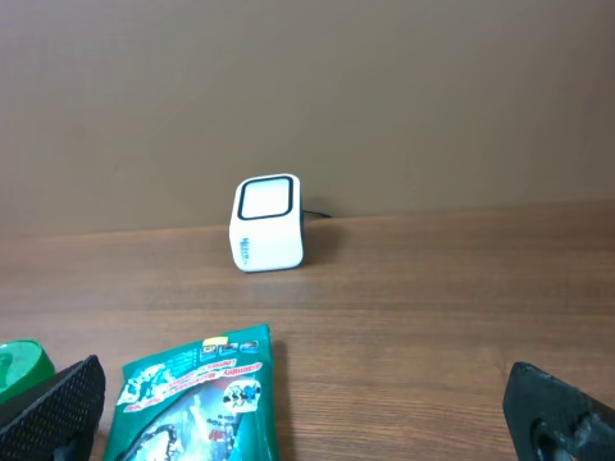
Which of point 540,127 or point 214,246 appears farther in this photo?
point 214,246

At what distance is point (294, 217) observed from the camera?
512 mm

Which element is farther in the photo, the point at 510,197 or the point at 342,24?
the point at 510,197

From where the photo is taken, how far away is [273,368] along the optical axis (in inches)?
13.45

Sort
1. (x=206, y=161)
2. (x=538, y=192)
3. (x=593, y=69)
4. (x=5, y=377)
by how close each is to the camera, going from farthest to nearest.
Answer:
1. (x=206, y=161)
2. (x=538, y=192)
3. (x=593, y=69)
4. (x=5, y=377)

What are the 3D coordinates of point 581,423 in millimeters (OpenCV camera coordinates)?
(46, 32, 70)

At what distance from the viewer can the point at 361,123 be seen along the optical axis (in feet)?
1.873

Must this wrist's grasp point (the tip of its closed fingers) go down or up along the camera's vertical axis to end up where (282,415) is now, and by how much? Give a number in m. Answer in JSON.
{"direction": "down", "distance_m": 0.108}

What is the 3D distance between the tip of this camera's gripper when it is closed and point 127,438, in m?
0.270

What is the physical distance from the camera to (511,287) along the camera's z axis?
0.419 meters

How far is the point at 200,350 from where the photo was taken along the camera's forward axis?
1.196 ft

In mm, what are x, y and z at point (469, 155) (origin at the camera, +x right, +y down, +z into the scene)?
(220, -102, 564)

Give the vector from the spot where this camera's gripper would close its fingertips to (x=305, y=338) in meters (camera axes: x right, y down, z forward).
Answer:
(-0.001, 0.069, 0.302)

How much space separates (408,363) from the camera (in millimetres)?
348

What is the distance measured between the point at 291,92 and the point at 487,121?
0.262 m

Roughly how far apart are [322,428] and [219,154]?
0.443 meters

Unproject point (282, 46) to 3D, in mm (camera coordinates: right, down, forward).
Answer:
(-33, -242, 544)

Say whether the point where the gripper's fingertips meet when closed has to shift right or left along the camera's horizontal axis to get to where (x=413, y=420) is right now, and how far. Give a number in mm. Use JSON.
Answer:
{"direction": "right", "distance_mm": 76}

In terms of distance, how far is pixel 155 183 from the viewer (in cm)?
67.6

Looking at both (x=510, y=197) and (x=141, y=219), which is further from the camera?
(x=141, y=219)

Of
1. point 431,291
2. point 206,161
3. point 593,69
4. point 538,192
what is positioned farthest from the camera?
point 206,161

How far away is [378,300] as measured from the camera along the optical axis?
1.428 ft

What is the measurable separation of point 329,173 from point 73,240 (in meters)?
0.476

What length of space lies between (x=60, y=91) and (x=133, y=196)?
190mm

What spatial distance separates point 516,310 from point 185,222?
517mm

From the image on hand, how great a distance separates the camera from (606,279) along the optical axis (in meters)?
0.407

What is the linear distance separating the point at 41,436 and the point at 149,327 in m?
0.406
